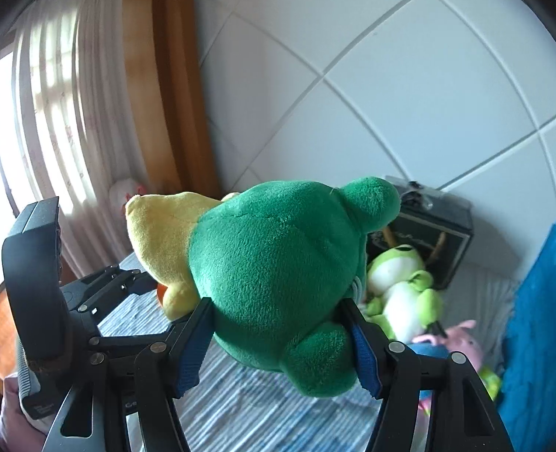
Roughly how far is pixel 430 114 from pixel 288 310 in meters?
0.545

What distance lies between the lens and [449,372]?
5.0 cm

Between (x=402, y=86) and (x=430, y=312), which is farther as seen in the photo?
(x=402, y=86)

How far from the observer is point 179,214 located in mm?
141

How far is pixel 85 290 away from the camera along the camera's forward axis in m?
0.126

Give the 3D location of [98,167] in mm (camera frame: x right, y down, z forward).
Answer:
(-1126, -393, 1075)

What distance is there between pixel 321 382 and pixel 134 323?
0.511m

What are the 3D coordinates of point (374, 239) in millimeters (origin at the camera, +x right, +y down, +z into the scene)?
(215, 27, 472)

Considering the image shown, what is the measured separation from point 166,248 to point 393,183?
1.744 feet

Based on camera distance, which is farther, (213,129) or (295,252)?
(213,129)

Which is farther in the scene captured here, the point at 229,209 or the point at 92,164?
the point at 92,164

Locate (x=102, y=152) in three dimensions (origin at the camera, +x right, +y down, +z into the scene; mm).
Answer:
(-1115, -489, 1081)

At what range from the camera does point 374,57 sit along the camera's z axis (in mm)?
391

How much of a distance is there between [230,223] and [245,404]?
335 millimetres

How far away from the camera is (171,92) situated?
2.103 ft

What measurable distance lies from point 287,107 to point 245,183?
1.126ft

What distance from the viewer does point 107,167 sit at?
1148mm

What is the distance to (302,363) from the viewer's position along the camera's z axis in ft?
0.286

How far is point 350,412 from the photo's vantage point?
0.253m

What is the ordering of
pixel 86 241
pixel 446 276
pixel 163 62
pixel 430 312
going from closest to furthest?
pixel 430 312 → pixel 446 276 → pixel 163 62 → pixel 86 241

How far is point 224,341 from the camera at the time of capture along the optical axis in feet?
0.343

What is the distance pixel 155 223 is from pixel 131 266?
0.581 m

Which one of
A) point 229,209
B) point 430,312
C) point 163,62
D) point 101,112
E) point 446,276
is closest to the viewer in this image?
point 229,209
